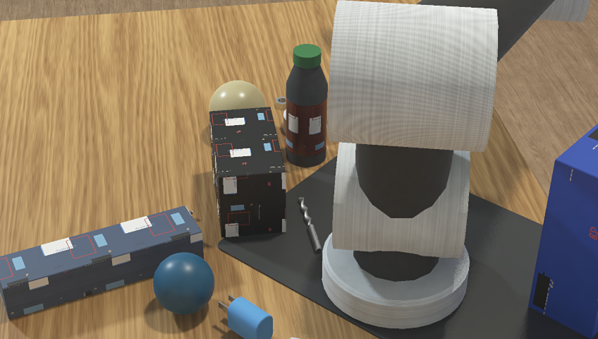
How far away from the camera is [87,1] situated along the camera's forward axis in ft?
11.619

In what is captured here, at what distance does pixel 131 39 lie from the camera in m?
1.378

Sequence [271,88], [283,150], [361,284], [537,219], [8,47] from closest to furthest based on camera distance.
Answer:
[361,284], [537,219], [283,150], [271,88], [8,47]

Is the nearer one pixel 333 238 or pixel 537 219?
pixel 333 238

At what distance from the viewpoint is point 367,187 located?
857 mm

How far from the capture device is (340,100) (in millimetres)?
715

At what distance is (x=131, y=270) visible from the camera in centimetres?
97.2

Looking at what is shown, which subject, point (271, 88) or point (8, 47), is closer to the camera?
point (271, 88)

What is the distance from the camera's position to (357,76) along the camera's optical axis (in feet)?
2.320

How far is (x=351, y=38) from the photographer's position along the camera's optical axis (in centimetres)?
71.1

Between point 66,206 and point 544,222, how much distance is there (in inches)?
19.57

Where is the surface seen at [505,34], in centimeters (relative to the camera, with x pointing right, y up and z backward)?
(17.1, 11.2, -84.2)

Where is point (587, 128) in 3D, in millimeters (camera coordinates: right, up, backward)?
(819, 115, -2898)

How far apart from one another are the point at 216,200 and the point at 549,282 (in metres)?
0.355

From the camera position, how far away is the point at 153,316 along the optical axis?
0.944 m

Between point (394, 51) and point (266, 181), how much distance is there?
325 mm

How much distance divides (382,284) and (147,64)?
21.24 inches
